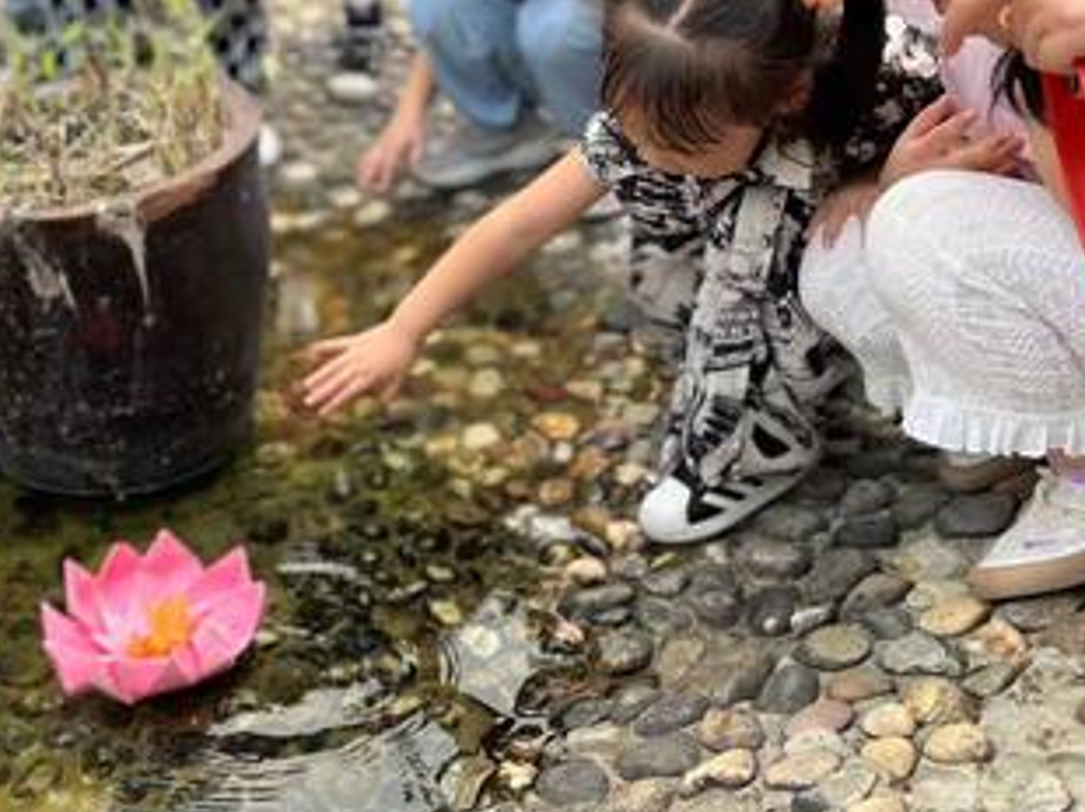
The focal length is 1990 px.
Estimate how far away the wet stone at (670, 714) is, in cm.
228.9
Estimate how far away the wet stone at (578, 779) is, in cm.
223.6
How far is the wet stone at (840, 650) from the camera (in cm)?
229.9
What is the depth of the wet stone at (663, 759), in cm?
220.9
